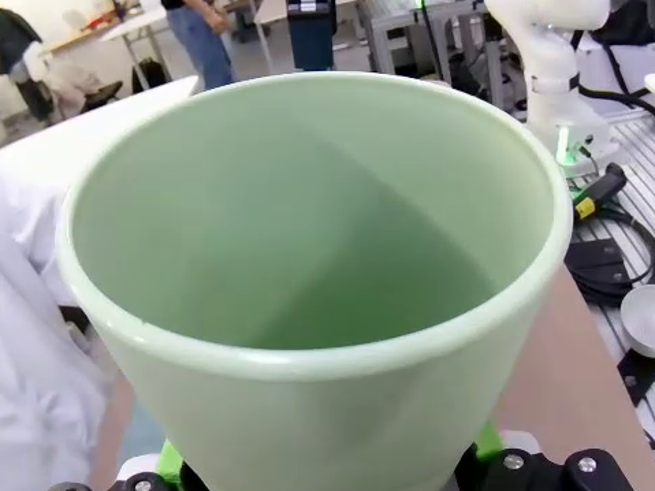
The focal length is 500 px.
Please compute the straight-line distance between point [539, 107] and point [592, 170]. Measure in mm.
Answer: 167 millimetres
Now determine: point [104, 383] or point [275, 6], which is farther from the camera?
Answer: point [275, 6]
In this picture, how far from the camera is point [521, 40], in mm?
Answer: 864 millimetres
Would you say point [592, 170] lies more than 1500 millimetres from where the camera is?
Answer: no
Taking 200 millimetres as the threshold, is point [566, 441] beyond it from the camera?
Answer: yes
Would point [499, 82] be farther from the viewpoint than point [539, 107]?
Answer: yes
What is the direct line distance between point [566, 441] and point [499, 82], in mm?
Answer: 2324 millimetres
